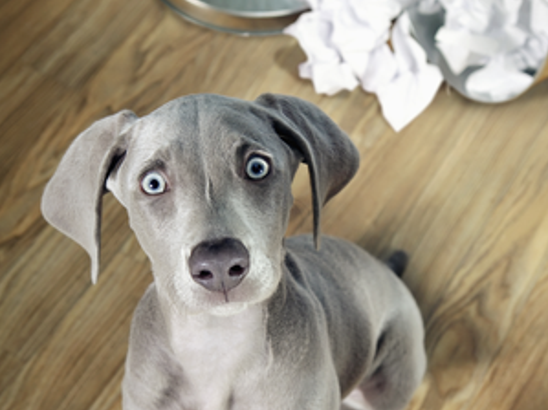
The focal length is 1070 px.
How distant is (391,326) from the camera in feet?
6.00

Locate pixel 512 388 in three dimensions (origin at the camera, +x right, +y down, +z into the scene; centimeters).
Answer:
(49, 38, 216)

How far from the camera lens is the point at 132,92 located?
8.23ft

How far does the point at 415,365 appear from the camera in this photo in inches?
74.9

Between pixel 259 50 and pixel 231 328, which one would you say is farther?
pixel 259 50

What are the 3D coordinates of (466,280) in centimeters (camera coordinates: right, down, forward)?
(41, 16, 229)

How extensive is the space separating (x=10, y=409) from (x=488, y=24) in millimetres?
1369

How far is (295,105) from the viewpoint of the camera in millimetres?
1383

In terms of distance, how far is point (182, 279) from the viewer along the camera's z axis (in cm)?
122

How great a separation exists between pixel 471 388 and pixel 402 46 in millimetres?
850

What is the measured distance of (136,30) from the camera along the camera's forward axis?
2604mm

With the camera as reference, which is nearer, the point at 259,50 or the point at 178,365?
the point at 178,365

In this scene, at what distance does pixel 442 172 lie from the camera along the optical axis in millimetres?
2415

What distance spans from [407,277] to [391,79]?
1.66 ft

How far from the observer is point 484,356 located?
2195mm

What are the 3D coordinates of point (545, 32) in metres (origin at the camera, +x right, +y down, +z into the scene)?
(0.62, -0.40, 2.47)

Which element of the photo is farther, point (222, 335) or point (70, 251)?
point (70, 251)

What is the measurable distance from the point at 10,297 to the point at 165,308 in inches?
37.6

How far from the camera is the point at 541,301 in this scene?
7.39 feet

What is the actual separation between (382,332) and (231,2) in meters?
1.09

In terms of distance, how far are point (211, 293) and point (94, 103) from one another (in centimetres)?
138
